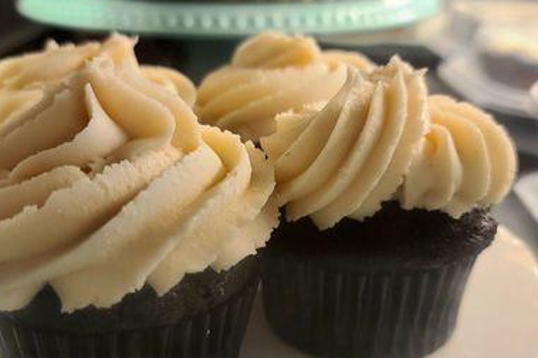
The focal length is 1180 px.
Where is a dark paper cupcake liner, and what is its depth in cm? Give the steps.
Position in the image: (362, 308)
Opposite edges: (266, 303), (456, 311)
Span in the image = √((456 - 266)² + (311 - 303)²) = 190 px
Physical span ≈ 5.5 cm
Depth = focal length × physical span / span in the image = 1180 × 5.5 / 190 = 34.2 cm
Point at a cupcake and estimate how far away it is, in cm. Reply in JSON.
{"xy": [381, 216], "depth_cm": 33.1}
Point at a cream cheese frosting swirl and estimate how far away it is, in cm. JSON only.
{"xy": [104, 196], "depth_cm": 30.4}
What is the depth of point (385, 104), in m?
0.335
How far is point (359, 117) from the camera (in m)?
0.334
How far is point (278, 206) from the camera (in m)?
0.329
